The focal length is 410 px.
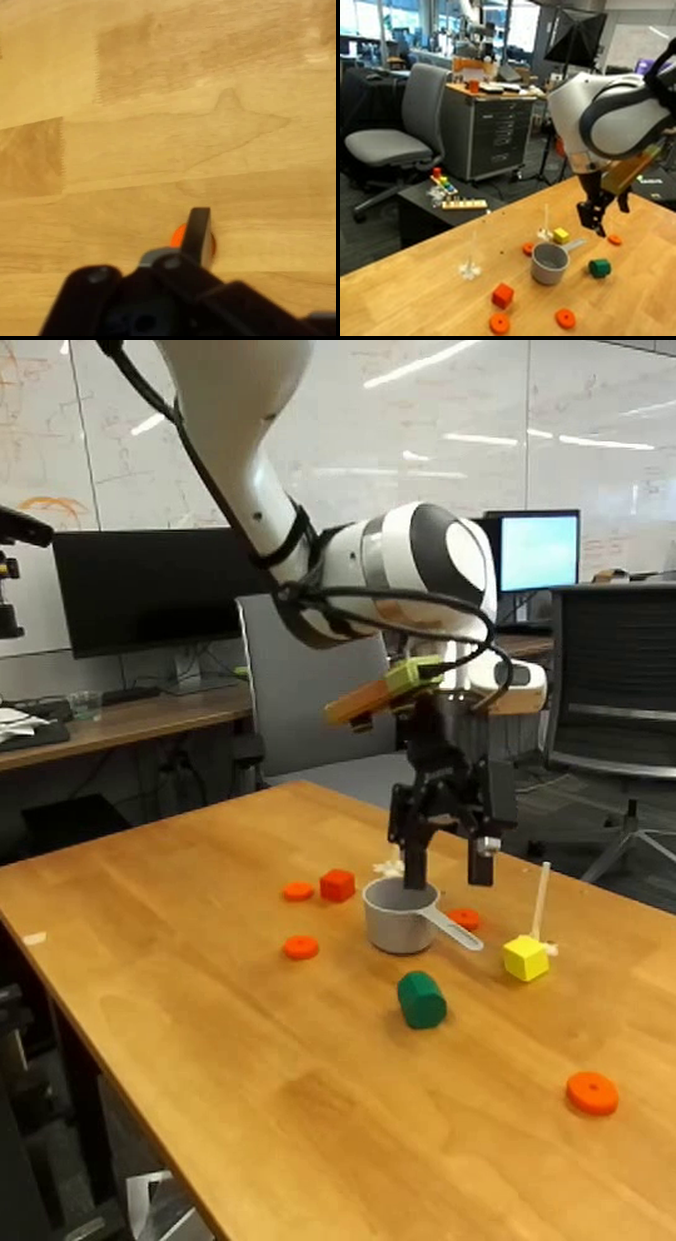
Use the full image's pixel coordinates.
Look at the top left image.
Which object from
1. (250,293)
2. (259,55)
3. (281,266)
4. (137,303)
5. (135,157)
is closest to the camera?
(250,293)

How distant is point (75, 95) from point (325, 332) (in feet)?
1.254

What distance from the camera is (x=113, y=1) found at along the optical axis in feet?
1.331

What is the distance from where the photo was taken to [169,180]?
359 millimetres

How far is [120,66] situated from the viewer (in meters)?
0.397

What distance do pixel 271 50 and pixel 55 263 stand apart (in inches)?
11.34

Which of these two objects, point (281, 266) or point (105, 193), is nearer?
point (281, 266)

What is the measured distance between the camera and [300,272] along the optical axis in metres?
0.289

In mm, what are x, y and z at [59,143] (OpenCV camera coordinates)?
(-105, -23, 435)

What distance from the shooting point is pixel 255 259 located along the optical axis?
31.0 cm

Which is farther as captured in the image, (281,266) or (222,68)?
(222,68)

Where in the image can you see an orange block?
(178, 236)

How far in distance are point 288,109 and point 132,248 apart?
0.183 m

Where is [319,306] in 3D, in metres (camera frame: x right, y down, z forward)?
(0.108, 0.100, 0.280)

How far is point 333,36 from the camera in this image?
0.287 m

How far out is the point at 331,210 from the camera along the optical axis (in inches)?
11.00

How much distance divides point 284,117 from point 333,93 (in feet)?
0.131

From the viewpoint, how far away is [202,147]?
343 mm
